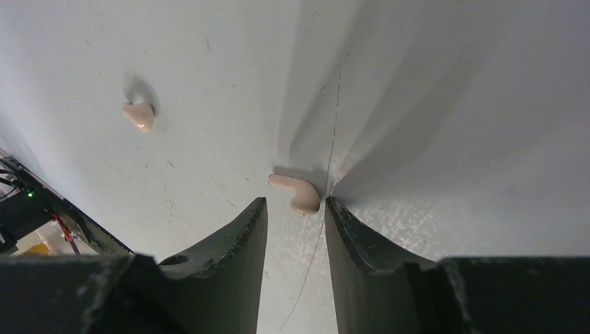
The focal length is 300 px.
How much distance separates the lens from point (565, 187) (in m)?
0.092

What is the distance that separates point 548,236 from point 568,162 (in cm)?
3.1

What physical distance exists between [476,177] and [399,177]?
2.7 centimetres

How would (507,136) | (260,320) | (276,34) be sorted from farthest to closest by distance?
(260,320) > (276,34) > (507,136)

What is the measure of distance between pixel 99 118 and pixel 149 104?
82mm

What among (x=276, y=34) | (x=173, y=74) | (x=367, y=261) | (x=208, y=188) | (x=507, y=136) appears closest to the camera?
(x=367, y=261)

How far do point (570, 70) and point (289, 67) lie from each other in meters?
0.087

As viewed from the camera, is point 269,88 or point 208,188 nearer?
point 269,88

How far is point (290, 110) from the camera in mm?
132

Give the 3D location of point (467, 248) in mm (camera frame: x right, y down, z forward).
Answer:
(71, 33, 123)

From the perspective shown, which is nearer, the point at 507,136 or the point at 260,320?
the point at 507,136

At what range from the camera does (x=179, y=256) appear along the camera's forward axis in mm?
77

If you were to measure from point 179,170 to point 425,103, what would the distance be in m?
0.172

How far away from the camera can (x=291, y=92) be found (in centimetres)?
12.6

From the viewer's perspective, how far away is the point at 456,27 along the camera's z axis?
0.277 feet

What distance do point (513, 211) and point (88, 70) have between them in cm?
25.5

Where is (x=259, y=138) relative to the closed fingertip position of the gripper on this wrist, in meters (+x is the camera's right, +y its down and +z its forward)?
(-0.019, -0.032, 0.002)

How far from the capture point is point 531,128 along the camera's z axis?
0.290ft

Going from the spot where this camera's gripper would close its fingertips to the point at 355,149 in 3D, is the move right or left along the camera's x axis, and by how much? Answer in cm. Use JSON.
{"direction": "right", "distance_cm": 2.5}

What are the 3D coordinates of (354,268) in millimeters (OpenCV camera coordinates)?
(14, 24, 72)

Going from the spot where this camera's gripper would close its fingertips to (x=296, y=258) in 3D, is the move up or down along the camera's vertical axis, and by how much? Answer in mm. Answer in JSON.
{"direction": "down", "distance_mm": 43}

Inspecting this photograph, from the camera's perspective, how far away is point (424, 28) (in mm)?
89

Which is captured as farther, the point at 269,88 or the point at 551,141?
the point at 269,88

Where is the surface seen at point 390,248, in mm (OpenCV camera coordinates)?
(26, 22, 84)

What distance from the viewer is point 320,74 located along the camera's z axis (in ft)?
0.376

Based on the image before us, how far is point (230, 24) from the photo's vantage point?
0.403 ft

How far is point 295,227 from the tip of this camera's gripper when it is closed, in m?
0.035
